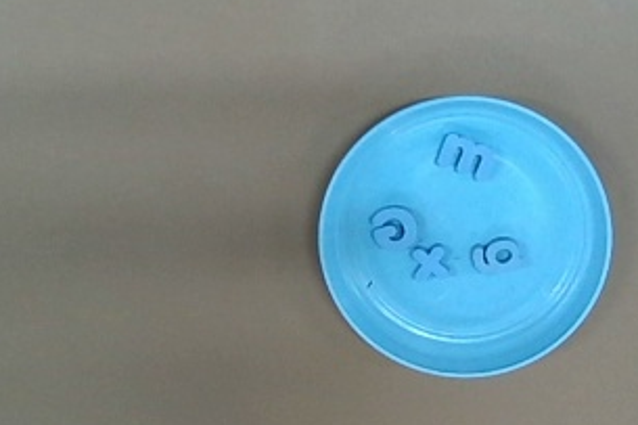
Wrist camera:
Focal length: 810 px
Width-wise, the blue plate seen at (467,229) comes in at 8 inches.
